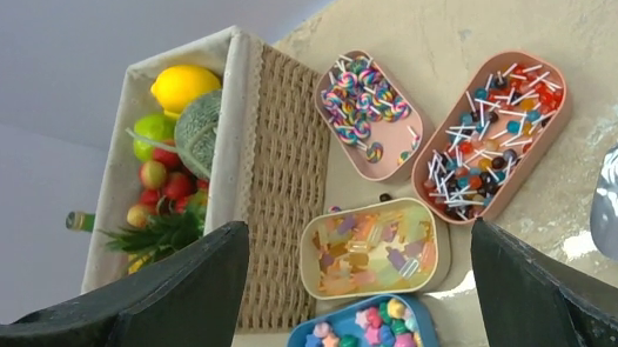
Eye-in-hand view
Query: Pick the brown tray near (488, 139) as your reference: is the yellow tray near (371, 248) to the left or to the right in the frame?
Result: left
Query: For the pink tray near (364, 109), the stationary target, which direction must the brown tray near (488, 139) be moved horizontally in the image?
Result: left
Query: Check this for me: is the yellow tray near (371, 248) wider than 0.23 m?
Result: no
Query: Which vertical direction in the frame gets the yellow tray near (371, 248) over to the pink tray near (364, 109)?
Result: up
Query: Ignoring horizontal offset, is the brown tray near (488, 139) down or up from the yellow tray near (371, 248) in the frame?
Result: up
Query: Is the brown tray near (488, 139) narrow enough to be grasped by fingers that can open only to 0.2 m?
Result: yes
